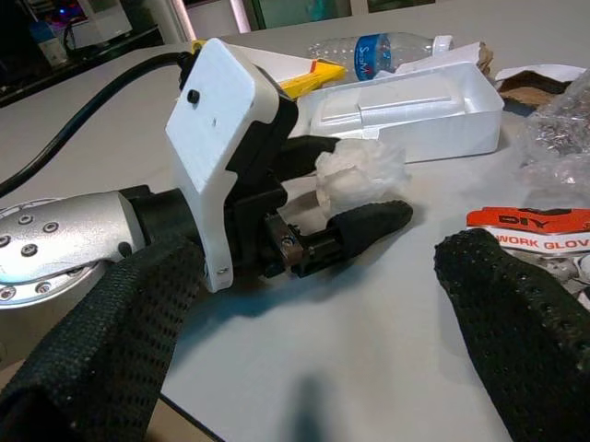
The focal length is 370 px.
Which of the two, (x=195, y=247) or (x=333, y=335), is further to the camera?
(x=333, y=335)

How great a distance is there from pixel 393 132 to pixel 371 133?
1.9cm

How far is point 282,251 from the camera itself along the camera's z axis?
0.541 ft

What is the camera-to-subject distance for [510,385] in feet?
0.231

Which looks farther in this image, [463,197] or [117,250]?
[463,197]

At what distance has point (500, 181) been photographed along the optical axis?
221 millimetres

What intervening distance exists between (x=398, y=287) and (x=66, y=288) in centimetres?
14.1

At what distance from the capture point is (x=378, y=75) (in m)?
0.333

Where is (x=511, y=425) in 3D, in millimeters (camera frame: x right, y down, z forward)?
(41, 40, 70)

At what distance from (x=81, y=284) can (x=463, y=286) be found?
0.435 feet

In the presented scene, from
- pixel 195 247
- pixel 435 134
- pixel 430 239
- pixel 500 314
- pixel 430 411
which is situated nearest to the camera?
pixel 500 314

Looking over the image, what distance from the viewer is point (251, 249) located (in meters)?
0.178

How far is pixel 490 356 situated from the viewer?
7.6cm

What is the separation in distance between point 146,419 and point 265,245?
113 millimetres

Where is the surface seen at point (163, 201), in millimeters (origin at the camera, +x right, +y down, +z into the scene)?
(-60, -7, 168)

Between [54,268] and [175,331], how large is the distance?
0.084 m

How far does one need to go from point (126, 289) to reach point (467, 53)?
1.132 feet

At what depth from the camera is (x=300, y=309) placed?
0.184 metres

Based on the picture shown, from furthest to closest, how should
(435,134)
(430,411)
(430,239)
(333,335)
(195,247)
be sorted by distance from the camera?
(435,134) > (430,239) > (333,335) > (430,411) > (195,247)

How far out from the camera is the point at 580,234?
16.2 cm

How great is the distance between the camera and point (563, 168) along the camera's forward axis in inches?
7.31

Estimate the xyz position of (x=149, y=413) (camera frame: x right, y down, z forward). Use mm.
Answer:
(-29, 39, 73)

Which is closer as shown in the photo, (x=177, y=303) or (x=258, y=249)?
(x=177, y=303)
